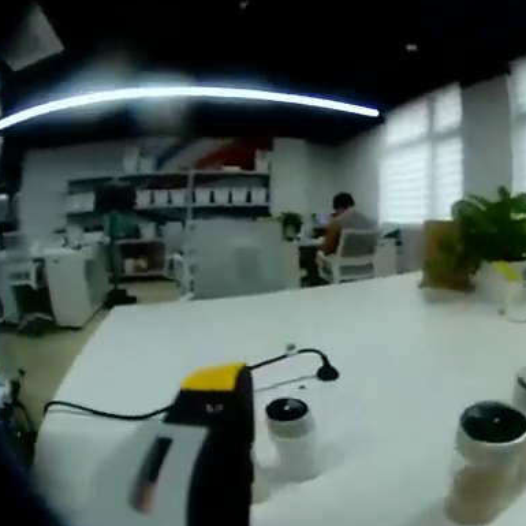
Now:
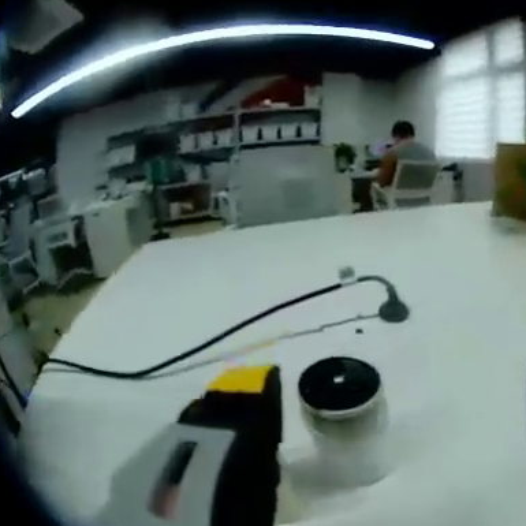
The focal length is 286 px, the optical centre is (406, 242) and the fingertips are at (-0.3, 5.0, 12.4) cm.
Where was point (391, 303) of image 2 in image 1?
[325, 368]
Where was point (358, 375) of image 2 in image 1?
[298, 405]
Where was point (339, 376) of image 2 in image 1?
[287, 406]
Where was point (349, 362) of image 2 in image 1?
[293, 400]
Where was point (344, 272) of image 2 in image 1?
[289, 346]
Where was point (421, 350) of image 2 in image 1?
[347, 399]
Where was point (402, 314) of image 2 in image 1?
[333, 376]
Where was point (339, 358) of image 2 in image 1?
[287, 399]
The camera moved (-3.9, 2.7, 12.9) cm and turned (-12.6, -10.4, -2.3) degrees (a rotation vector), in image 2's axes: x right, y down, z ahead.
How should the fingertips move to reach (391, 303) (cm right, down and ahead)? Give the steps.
Match in image 1: (325, 368)
Lens distortion: too large to triangulate
Estimated depth ≈ 34.1 cm
Right of the camera ≈ -1.9 cm
Down from the camera ≈ 7.5 cm
From the fingertips = (right, down, depth) - fingertips = (-1.9, 7.5, 34.1) - (-0.3, 5.0, 12.4) = (-1.6, 2.5, 21.7) cm
If I closed now, would that point be between the fingertips? no
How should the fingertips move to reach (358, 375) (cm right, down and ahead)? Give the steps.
Match in image 1: (298, 405)
Lens distortion: too large to triangulate
Estimated depth ≈ 13.3 cm
Right of the camera ≈ -2.5 cm
Down from the camera ≈ 6.8 cm
From the fingertips = (right, down, depth) - fingertips = (-2.5, 6.8, 13.3) - (-0.3, 5.0, 12.4) = (-2.2, 1.8, 0.9) cm
If I closed now, would that point be between the fingertips? maybe
